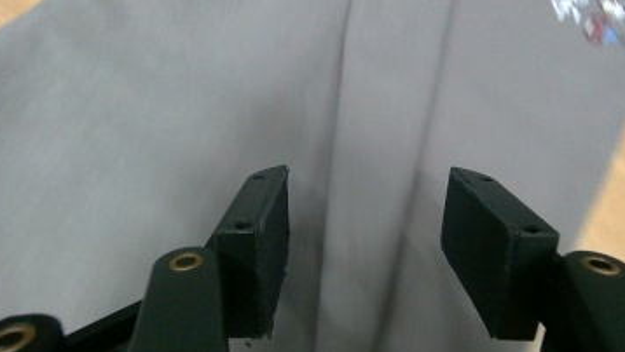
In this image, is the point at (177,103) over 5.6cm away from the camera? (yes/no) Yes
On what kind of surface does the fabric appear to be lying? The fabric is lying on a light, wood-coloured surface.
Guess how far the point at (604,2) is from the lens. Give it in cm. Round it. Approx. 16cm
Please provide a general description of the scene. A large piece of smooth grey fabric, with long creases or folds running along it, is spread over a light wood-coloured surface. Two black gripper fingers extend into view from the lower part of the image. A shiny, partly transparent item with red and blue areas is partly visible in the upper right corner.
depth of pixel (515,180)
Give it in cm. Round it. Approx. 11cm
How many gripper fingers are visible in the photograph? Two gripper fingers.
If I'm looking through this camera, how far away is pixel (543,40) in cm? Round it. Approx. 15cm
